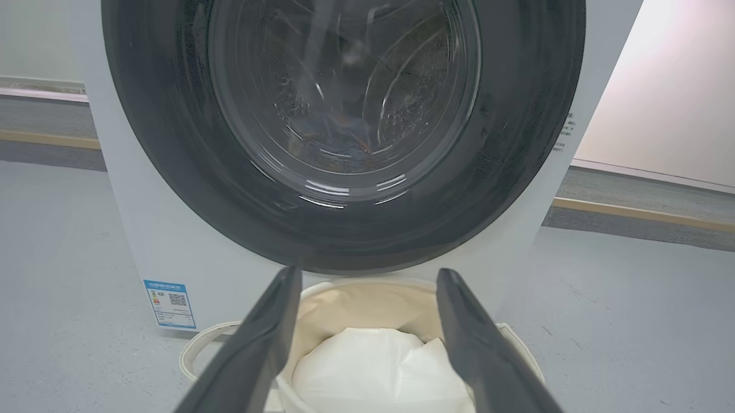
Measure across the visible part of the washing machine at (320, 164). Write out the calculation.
Actual size ≈ 59.5 cm
Opposite edges: (106, 164), (568, 164)
Size in the image = 568 - 106 = 462 px
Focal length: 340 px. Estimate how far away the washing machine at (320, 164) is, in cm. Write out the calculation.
Distance from the camera = focal length × actual size / size in the image = 340 × 59.5 / 462 = 43.8 cm
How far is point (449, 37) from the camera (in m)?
0.361
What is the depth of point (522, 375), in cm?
6.2
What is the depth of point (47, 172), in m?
1.134
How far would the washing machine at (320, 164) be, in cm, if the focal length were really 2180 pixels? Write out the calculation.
Distance from the camera = focal length × actual size / size in the image = 2180 × 59.5 / 462 = 280.8 cm
